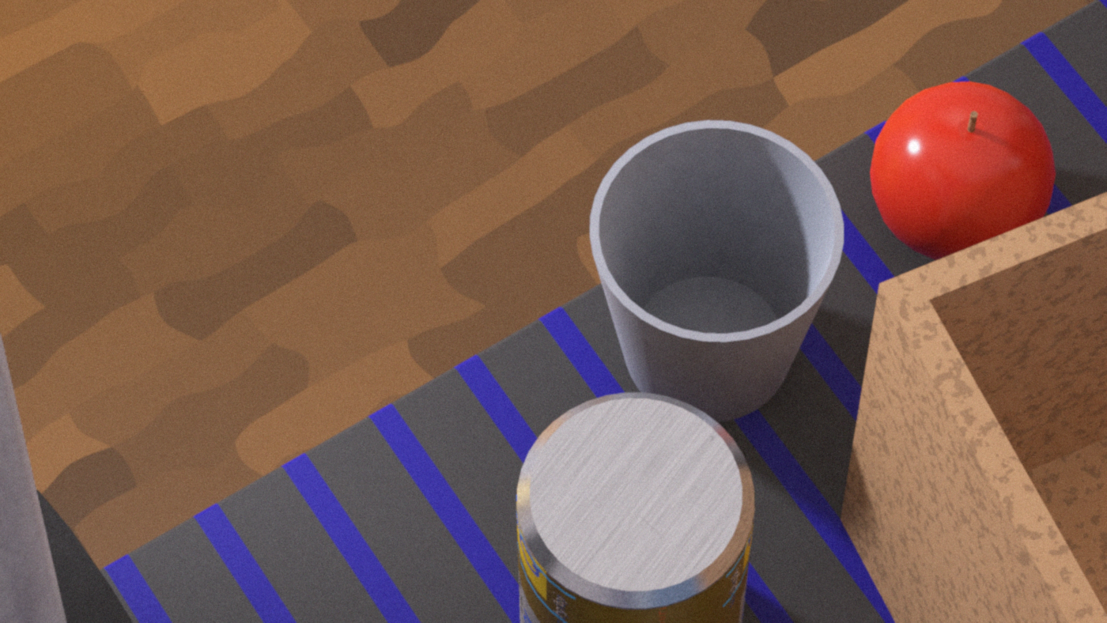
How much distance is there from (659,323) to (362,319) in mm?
1104

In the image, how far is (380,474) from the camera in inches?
47.58

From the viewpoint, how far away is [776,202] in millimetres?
1194

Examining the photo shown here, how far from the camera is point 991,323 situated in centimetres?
108.2

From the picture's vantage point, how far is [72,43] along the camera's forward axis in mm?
2331

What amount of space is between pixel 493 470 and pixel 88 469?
3.319ft

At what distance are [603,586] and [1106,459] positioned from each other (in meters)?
0.23

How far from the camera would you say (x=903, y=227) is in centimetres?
121.7

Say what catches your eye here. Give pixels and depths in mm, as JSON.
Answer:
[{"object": "can", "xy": [634, 516], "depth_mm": 1080}]

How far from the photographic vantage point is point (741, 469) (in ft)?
3.57

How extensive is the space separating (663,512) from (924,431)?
0.278ft

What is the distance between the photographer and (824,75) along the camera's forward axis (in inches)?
91.20

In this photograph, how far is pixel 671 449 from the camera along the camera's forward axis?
42.94 inches

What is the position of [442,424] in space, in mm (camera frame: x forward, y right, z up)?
(1217, -39, -39)

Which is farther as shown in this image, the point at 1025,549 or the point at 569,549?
the point at 569,549

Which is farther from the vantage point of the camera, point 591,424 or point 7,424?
point 591,424

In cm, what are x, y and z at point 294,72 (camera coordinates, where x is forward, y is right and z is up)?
(231.9, -17.2, 15.8)

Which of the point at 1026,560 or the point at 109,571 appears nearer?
the point at 1026,560
